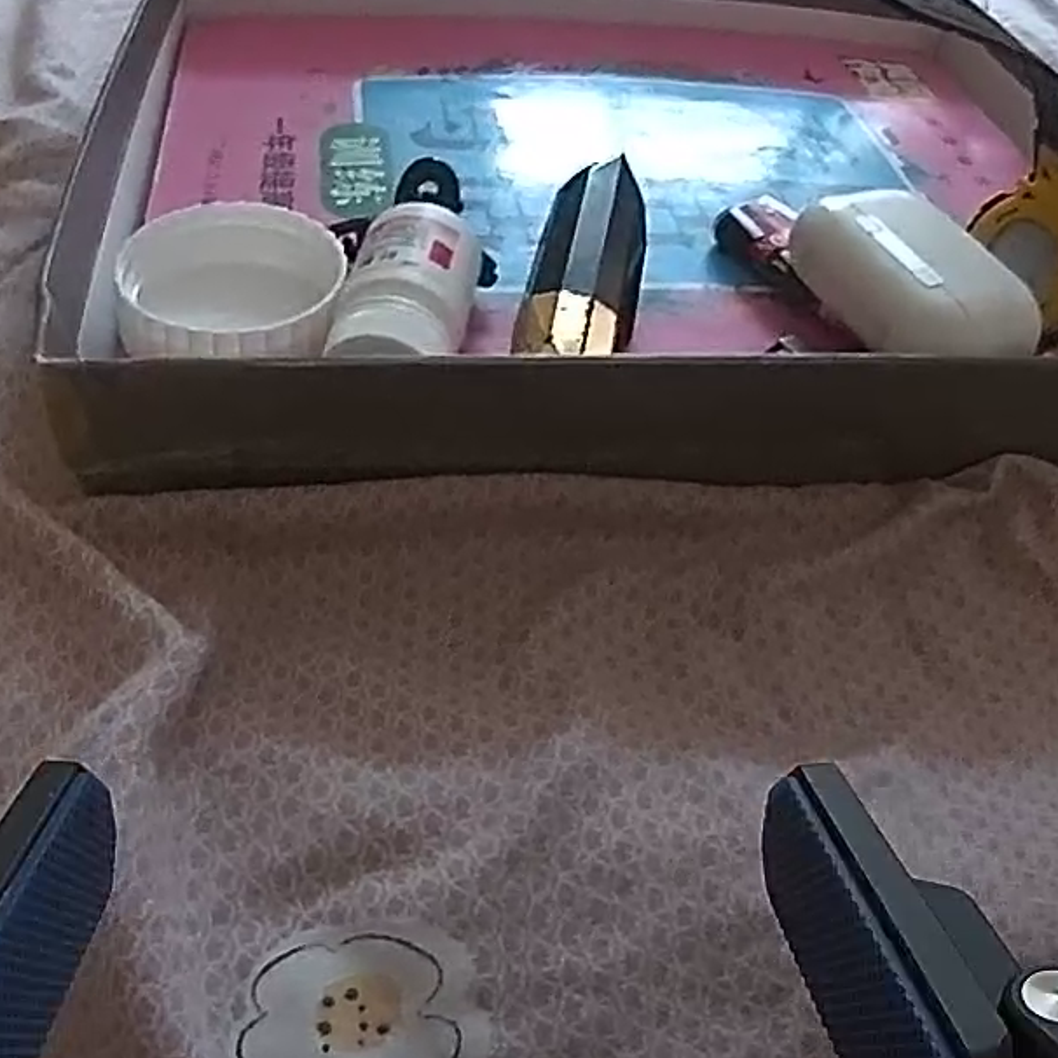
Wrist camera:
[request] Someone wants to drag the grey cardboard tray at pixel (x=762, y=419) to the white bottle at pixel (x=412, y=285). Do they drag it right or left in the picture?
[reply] Left.
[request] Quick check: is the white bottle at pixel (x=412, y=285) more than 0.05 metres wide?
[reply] No.
